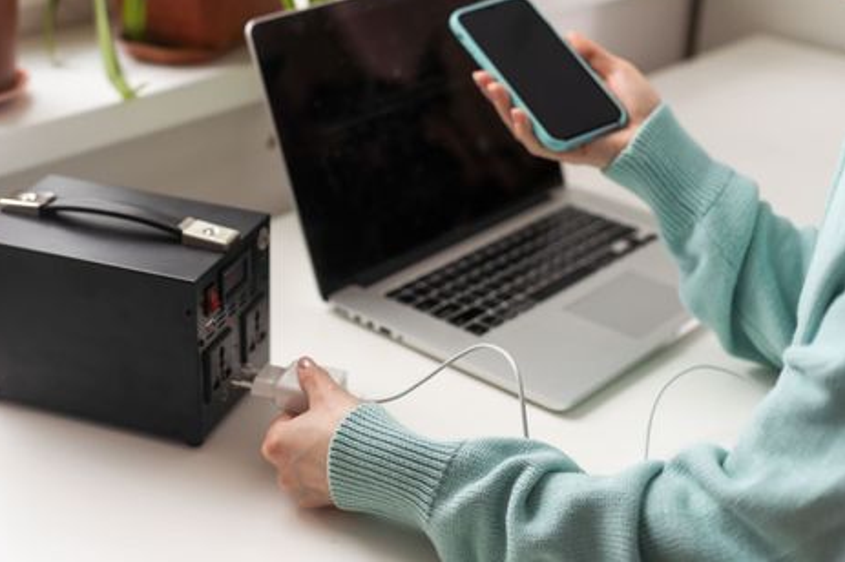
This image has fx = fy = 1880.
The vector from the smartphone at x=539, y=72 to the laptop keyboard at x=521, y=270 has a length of 0.17 meters.
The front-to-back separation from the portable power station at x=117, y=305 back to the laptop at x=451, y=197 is 0.31 meters.
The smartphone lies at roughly 1.48 meters from the camera.
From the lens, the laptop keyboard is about 1.55 meters away.
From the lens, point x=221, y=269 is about 1.31 meters away.
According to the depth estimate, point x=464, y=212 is 1.61 meters from the camera.
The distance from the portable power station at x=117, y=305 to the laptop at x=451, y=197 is 0.40 meters.
